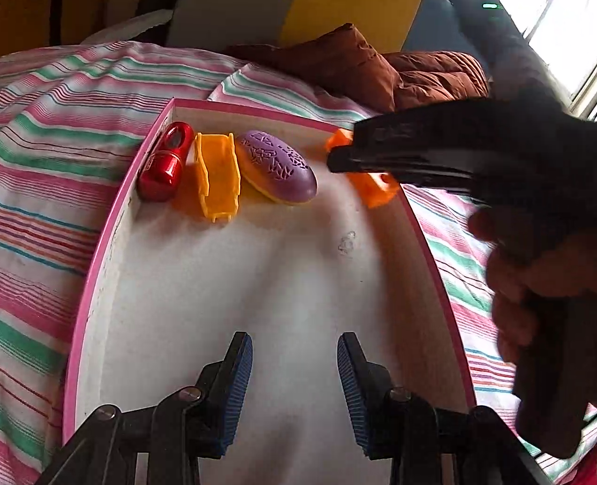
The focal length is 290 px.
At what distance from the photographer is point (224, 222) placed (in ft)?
0.570

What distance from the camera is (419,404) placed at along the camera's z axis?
0.069 metres

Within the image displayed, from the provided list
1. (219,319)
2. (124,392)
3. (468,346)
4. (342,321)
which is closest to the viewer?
(124,392)

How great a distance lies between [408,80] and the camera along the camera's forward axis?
18.56 inches

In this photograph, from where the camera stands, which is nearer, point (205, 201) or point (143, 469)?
point (143, 469)

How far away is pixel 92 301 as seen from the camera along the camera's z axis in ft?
0.324

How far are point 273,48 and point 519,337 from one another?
0.442m

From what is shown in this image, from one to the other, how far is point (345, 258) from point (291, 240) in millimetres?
37

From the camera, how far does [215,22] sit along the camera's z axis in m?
0.696

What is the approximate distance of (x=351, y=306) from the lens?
0.165m

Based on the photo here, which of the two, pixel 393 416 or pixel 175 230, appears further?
pixel 175 230

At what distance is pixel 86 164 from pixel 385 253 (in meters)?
0.239

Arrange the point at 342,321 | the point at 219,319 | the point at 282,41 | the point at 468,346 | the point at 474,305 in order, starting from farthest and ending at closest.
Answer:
the point at 282,41, the point at 474,305, the point at 468,346, the point at 342,321, the point at 219,319

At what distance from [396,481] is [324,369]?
9.3cm

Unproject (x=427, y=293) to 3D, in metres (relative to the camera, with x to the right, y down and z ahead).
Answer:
(0.083, 0.031, 0.169)

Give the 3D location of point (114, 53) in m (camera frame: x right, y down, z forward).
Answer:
(-0.279, -0.299, 0.304)

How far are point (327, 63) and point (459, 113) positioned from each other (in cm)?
34.6

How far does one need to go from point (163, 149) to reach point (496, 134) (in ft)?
0.580

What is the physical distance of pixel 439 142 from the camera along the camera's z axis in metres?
0.084

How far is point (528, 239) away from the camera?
84 mm

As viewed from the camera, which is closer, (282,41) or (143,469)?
(143,469)

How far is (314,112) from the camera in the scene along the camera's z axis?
33.0cm

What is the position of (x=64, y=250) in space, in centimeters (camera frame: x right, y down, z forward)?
(-13.9, 0.2, 13.0)
